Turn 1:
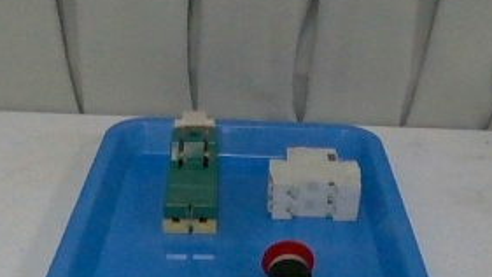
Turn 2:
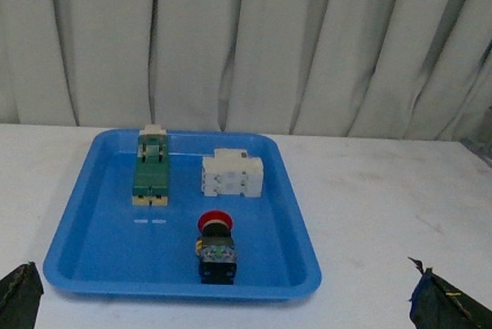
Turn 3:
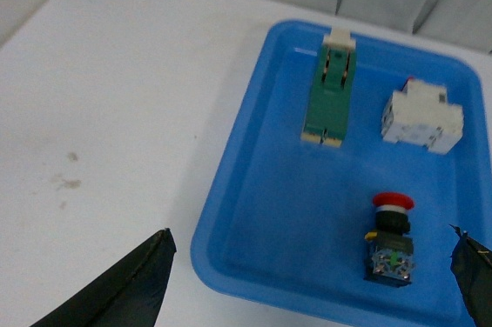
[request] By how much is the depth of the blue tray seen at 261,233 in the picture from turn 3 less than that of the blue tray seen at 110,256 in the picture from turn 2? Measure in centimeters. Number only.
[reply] 17.4
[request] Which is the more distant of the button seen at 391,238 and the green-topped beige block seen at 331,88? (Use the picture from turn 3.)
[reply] green-topped beige block
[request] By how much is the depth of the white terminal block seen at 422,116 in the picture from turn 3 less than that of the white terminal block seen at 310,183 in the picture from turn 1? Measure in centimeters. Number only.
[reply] 21.8
